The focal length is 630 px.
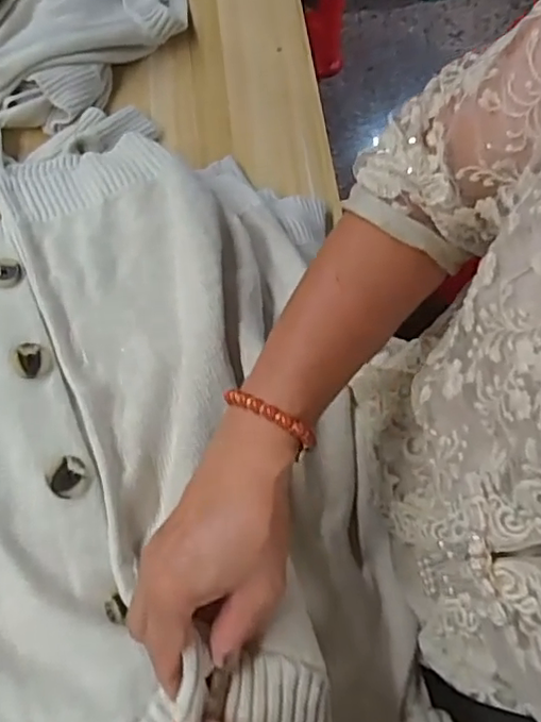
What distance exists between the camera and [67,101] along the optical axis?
24.56 inches

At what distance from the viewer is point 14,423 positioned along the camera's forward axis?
414 mm

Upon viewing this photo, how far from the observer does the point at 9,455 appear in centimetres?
41.0

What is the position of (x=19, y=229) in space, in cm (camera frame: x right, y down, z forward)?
(-20.7, -11.0, 48.2)

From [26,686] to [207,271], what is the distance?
28.2cm

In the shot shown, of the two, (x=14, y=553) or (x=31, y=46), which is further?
(x=31, y=46)

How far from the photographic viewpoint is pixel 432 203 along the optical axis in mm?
345

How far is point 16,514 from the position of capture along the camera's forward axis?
40.5 centimetres

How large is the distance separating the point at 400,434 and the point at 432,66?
155.1 centimetres

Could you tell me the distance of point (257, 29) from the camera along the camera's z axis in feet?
2.393

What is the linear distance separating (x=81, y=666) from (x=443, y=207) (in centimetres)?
33.4

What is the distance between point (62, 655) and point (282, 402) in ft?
0.665

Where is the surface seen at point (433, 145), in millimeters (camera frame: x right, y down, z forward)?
(88, -123, 347)

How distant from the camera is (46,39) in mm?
614

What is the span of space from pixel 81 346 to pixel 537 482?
303mm

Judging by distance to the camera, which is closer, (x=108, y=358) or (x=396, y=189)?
(x=396, y=189)

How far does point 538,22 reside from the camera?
0.280 m

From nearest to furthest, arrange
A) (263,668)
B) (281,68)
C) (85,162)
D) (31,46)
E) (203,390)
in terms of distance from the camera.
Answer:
(263,668)
(203,390)
(85,162)
(31,46)
(281,68)

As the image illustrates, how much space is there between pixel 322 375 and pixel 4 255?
10.70 inches

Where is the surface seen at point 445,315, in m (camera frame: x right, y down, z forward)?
(0.111, -0.035, 0.432)

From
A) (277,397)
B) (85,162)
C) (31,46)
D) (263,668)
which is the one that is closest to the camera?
(277,397)

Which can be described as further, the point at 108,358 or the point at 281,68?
the point at 281,68

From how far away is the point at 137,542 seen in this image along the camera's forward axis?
0.420m
